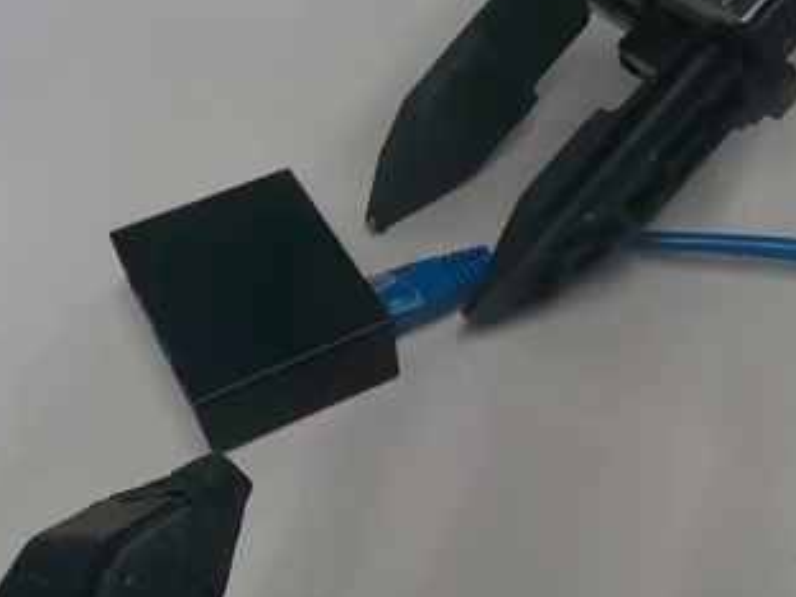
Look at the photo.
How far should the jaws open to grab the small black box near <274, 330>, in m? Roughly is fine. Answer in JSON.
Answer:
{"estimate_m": 0.04}
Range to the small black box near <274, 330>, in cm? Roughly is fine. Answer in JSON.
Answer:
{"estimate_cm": 21}
